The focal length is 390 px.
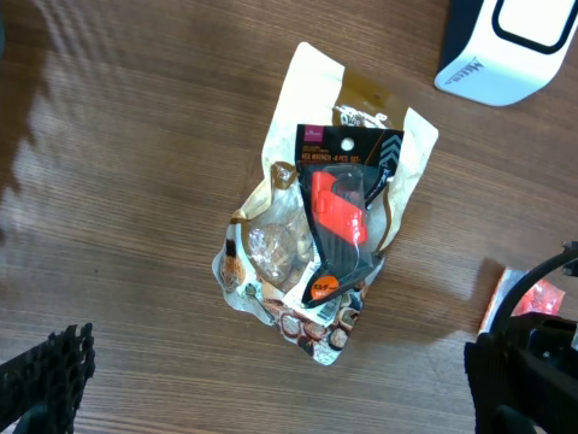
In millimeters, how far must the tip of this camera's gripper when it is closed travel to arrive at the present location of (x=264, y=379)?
242

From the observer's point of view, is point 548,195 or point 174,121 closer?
point 174,121

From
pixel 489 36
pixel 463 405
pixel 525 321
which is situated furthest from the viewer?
pixel 463 405

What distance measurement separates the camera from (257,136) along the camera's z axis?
1.058ft

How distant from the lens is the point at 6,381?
0.224 feet

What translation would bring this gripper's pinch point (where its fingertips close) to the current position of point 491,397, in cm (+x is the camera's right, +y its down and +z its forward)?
(4.9, 0.6, -0.8)

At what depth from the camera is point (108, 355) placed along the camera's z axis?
28.6 centimetres

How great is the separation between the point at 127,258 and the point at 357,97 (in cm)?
21.9

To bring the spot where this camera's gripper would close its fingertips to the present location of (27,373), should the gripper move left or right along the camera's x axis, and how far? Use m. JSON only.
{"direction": "left", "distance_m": 0.047}

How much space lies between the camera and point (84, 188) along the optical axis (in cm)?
28.6

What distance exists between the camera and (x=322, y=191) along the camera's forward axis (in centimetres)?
29.1

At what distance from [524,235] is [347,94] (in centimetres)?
23.3

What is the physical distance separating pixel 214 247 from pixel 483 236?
0.833 ft

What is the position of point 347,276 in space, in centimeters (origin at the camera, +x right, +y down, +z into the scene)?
(4.0, 4.2, 27.4)

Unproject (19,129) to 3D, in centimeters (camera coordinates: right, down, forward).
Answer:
(-19.6, -6.4, 27.6)

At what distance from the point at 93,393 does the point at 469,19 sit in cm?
41.5

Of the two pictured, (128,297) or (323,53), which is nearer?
(128,297)

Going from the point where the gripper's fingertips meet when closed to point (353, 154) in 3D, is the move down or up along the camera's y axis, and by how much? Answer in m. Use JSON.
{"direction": "up", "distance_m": 0.081}

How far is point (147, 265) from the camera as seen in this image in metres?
0.295

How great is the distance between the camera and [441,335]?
36.1cm

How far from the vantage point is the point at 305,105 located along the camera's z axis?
0.975ft

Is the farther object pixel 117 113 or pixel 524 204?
pixel 524 204

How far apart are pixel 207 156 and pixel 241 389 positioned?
18.9 centimetres

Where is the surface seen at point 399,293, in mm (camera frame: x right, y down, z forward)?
(98, 68, 352)

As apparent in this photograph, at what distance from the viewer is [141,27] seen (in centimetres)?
30.1

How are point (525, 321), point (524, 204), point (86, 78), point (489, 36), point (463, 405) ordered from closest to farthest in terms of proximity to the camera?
point (525, 321) → point (86, 78) → point (489, 36) → point (463, 405) → point (524, 204)

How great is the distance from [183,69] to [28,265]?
0.617 ft
